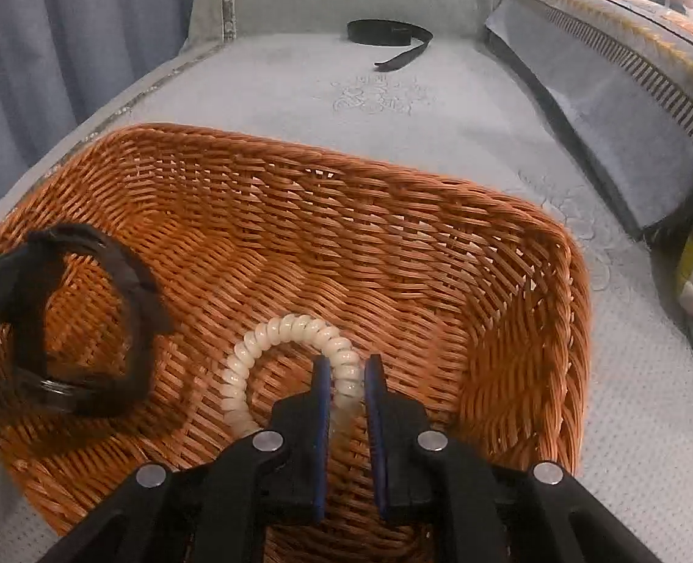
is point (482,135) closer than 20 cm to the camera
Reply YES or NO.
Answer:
NO
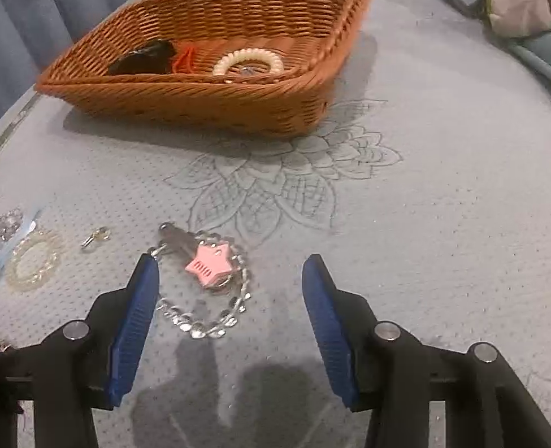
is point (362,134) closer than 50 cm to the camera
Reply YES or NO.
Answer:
YES
